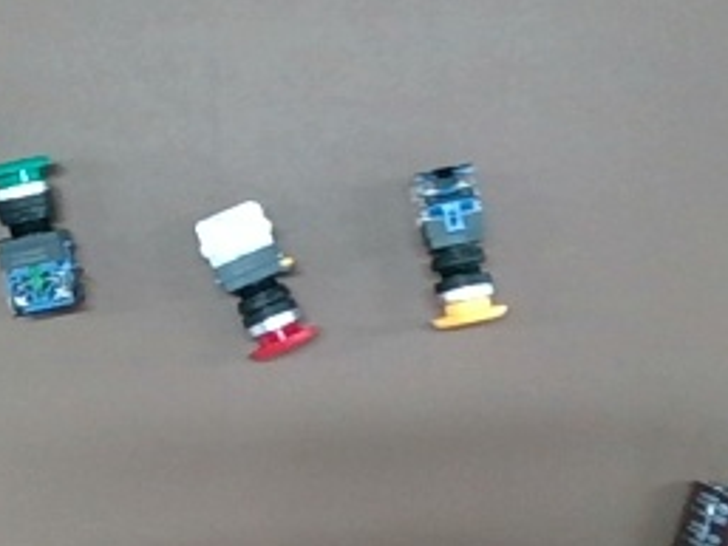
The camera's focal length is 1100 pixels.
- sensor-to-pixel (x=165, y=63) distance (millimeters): 584
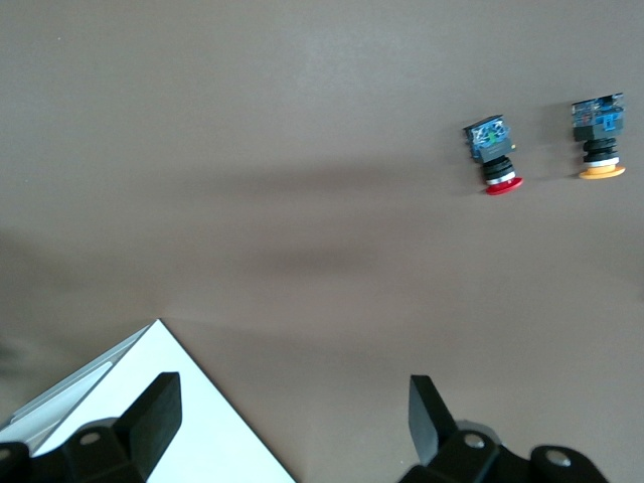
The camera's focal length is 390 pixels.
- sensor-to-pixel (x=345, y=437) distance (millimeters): 559
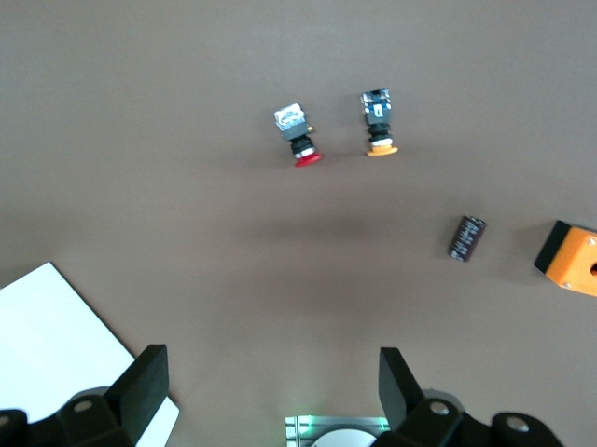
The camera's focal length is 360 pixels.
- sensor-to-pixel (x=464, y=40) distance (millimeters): 444
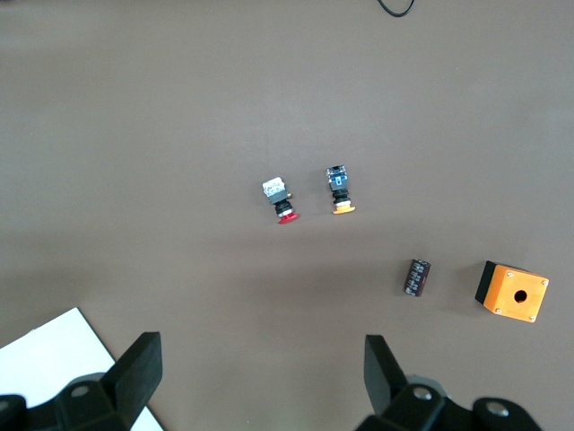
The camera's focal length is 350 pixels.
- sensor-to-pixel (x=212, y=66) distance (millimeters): 605
